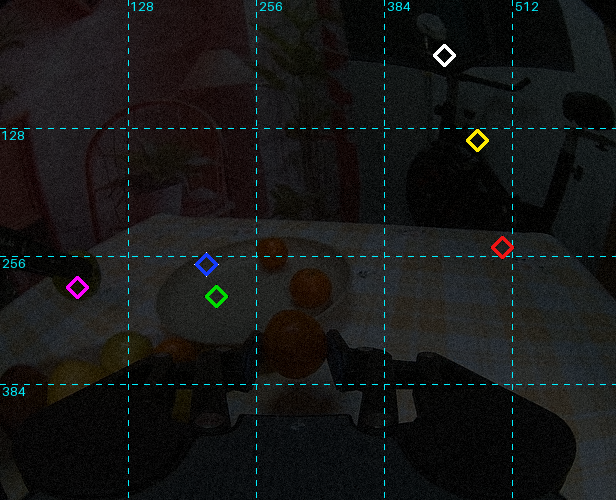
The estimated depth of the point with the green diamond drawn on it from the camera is 293 mm.
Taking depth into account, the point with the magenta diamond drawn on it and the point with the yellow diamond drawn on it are 1570 mm apart.
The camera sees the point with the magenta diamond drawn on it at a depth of 182 mm.
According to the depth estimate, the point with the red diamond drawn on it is 329 mm from the camera.
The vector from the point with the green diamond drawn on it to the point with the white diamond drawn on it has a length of 1788 mm.
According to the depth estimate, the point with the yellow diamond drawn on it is 1115 mm from the camera.
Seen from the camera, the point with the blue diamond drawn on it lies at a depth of 336 mm.
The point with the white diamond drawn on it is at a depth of 1142 mm.
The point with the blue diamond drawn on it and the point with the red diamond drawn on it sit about 401 mm from each other.
